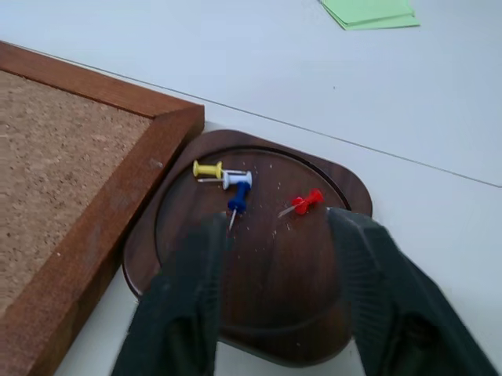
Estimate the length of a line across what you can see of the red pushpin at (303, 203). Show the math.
Physical span: about 2.3 cm
Endpoints: (277, 217), (322, 194)
Span in the image = sqrt((322 - 277)^2 + (217 - 194)^2) = 51 px
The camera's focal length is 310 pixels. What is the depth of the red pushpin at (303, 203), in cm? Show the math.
Distance = focal length * physical span / span in the image = 310 * 2.3 / 51 = 14.0 cm
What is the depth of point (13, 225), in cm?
11.6
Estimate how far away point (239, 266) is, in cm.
12.4
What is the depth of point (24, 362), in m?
0.09
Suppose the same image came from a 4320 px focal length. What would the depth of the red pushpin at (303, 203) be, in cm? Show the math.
Distance = focal length * physical span / span in the image = 4320 * 2.3 / 51 = 194.8 cm
